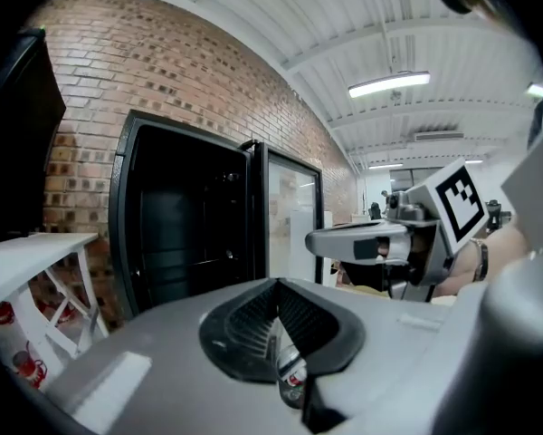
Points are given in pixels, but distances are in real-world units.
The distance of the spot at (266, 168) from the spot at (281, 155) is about 0.3 feet.
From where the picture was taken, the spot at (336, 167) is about 8.5 feet away.
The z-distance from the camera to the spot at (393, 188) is 12.4 feet.
